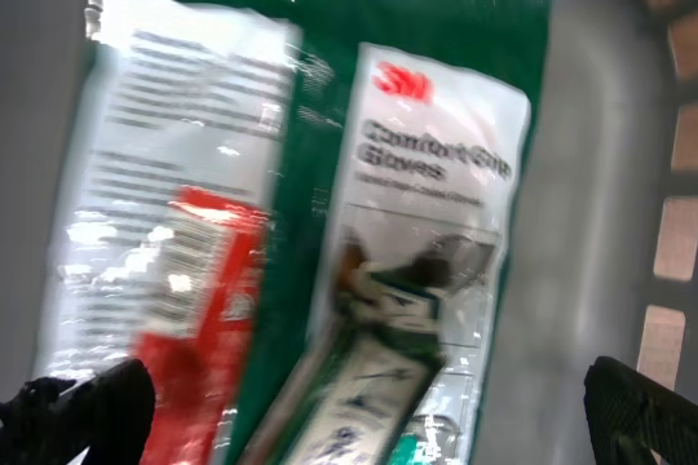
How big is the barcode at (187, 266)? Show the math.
Actual size ≈ 3.3 cm
Opposite edges: (173, 334), (197, 219)
Apparent size = √((197 - 173)² + (334 - 219)²) = 117 px
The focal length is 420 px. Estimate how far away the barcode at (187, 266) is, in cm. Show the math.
Distance = focal length × actual size / apparent size = 420 × 3.3 / 117 = 11.8 cm
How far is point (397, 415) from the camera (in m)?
0.123
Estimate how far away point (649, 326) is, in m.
0.137
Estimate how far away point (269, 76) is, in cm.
12.4
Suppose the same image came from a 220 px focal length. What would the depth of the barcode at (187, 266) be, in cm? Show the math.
Distance = focal length × actual size / apparent size = 220 × 3.3 / 117 = 6.2 cm
